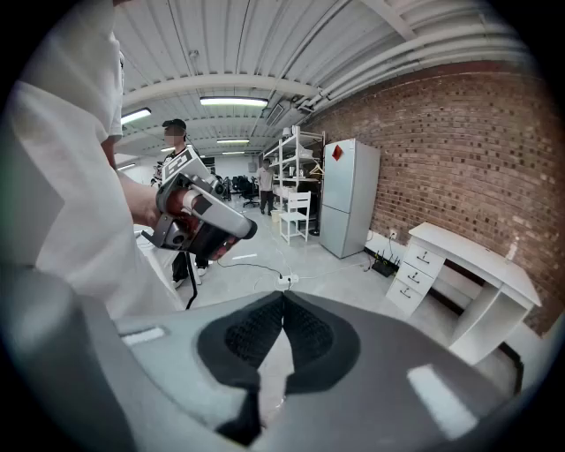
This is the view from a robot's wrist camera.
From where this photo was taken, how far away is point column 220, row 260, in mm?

1780

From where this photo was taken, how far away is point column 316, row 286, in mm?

1356

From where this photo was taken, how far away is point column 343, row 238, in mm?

1691

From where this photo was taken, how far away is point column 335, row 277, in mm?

1470

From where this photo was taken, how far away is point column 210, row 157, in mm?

4887

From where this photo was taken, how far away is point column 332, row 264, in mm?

1712

